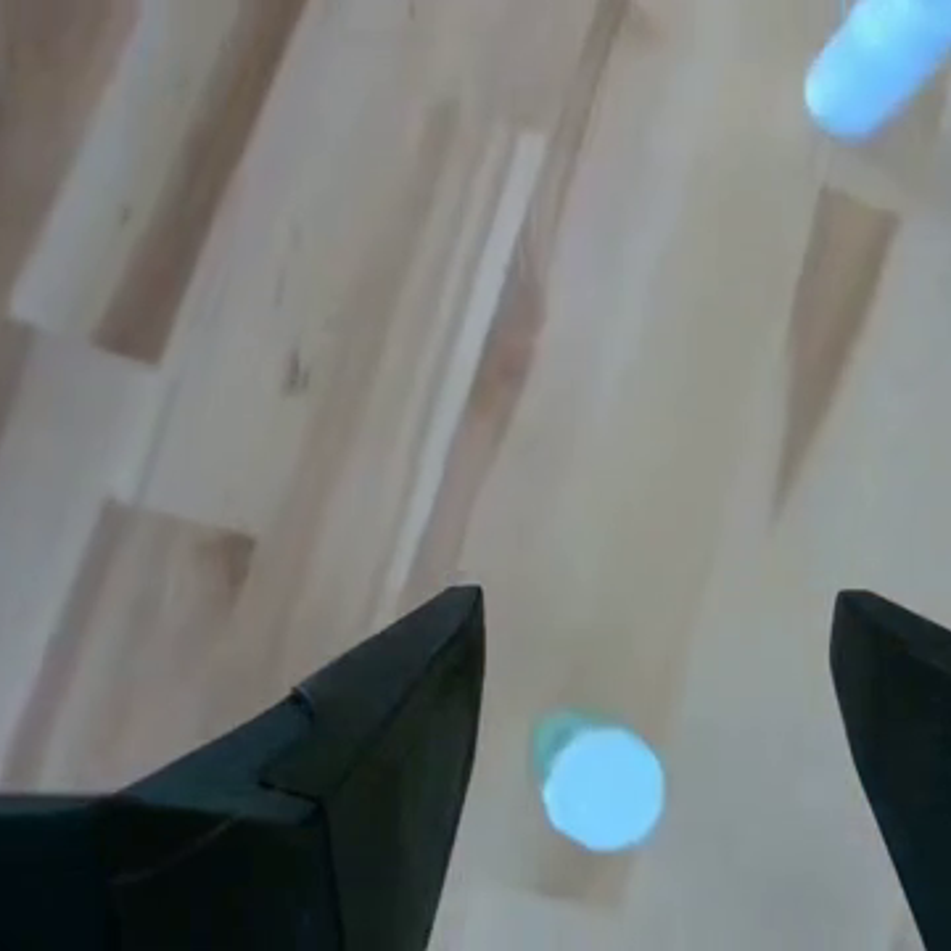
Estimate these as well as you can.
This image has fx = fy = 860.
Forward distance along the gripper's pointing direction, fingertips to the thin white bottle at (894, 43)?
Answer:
Roughly 18.9 cm
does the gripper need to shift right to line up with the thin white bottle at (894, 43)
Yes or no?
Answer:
Yes
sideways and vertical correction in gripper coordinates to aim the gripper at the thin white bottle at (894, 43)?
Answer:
7.8 cm right and 9.2 cm up
